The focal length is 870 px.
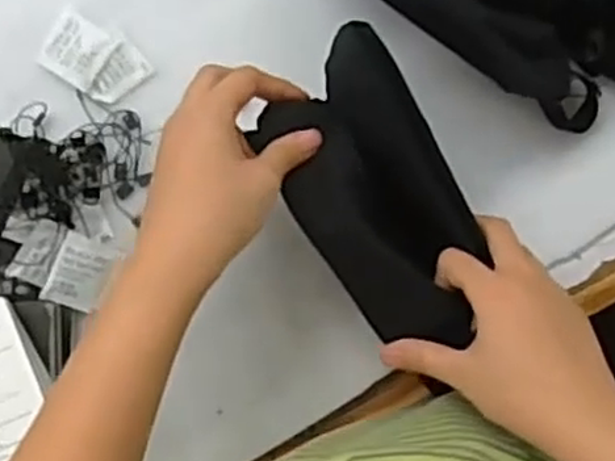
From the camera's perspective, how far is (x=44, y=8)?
0.583 metres

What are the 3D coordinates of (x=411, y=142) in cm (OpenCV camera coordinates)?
(5.8, -4.9, 47.7)

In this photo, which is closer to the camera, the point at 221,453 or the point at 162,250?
the point at 162,250

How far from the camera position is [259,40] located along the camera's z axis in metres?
0.598

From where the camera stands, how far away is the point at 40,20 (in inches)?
22.88

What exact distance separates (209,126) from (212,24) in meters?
0.178

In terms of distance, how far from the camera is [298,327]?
0.559m

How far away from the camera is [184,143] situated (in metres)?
0.449

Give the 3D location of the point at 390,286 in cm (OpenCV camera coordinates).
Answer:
(4.8, 3.2, 49.5)

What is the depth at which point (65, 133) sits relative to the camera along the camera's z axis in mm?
558

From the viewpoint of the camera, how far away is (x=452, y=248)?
0.482 metres

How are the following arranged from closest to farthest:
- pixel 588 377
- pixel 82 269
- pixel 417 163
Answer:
pixel 588 377, pixel 417 163, pixel 82 269

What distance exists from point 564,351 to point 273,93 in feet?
0.689

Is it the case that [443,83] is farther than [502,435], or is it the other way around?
[443,83]

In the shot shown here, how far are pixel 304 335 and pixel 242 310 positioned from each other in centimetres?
4.2

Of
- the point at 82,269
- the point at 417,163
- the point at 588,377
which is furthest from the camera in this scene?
the point at 82,269

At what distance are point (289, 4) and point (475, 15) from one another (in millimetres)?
155

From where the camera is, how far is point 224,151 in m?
0.444

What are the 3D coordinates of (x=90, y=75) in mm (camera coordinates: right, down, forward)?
(-136, -98, 556)

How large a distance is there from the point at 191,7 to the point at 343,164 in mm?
191

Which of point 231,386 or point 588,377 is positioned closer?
point 588,377

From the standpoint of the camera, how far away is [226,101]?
45.6 centimetres

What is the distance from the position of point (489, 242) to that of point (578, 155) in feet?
0.426
